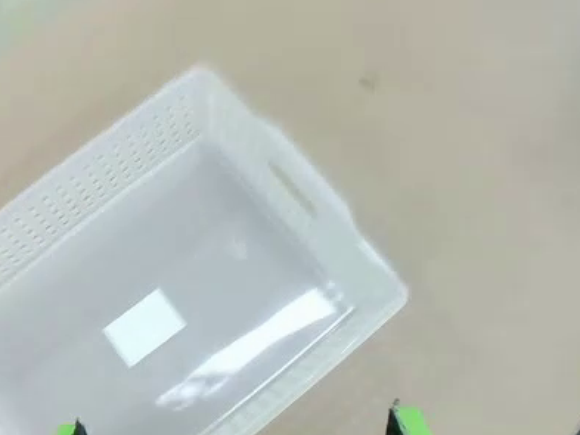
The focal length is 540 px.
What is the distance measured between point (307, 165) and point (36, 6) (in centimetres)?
146.1

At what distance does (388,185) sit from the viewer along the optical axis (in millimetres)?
433

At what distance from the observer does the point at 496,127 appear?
0.465 metres

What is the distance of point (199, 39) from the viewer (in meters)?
0.450

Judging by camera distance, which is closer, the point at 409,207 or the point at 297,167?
the point at 297,167

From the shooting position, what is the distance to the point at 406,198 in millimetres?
432

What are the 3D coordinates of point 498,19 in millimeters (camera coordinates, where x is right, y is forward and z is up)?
(219, 504, 206)

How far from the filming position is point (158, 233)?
0.396 metres

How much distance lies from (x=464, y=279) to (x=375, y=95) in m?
0.172

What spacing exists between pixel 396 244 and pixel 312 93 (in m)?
0.144

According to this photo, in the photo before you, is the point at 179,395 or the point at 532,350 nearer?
the point at 179,395

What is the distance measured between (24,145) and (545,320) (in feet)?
1.525

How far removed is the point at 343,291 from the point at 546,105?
28.5 cm

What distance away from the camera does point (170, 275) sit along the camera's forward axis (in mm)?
388

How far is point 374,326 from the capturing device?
1.075 ft

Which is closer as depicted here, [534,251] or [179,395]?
[179,395]

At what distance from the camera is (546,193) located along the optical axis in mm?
455

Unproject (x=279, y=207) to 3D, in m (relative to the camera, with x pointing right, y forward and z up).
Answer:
(-0.008, 0.403, 0.008)

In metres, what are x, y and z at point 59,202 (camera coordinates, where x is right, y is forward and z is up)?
(-0.160, 0.349, 0.012)

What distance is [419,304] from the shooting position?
0.408 m

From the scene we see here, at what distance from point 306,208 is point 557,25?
0.384 m
